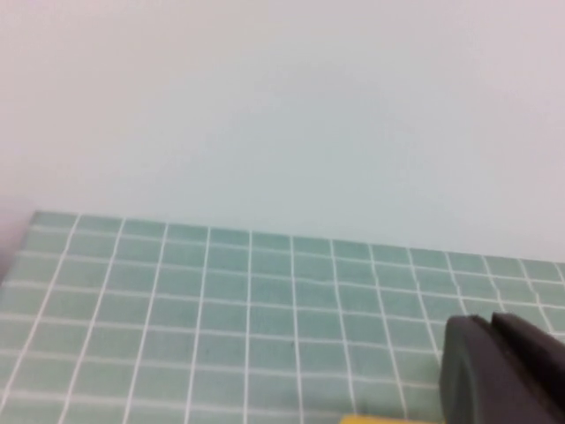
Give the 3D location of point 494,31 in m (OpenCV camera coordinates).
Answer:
(0.204, -0.179, 0.511)

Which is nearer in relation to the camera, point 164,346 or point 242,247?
point 164,346

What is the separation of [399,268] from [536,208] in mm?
185

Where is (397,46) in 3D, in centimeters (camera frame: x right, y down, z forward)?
(11.4, -16.7, 51.8)

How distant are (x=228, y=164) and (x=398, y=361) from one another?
0.28 m

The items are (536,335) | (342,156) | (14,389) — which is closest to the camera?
(536,335)

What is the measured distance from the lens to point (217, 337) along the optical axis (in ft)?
1.77

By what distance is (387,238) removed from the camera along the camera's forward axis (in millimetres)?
693

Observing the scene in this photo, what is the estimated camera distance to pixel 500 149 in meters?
0.60

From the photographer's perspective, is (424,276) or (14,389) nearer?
(14,389)

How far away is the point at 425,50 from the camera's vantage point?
0.52 metres

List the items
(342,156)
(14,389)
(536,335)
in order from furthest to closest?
1. (342,156)
2. (14,389)
3. (536,335)

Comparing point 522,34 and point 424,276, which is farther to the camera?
point 424,276

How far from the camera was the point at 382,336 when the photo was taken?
1.887 feet

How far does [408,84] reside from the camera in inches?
21.47

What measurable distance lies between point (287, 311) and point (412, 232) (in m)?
0.21

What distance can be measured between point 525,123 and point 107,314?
485 mm

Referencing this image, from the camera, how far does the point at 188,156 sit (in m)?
0.59

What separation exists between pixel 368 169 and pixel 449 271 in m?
0.18

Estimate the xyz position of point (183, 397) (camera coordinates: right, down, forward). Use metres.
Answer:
(-0.086, 0.159, 0.479)

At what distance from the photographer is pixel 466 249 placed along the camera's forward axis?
711 mm

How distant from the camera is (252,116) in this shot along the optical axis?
0.56 m

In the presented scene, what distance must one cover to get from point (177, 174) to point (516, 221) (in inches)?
16.76
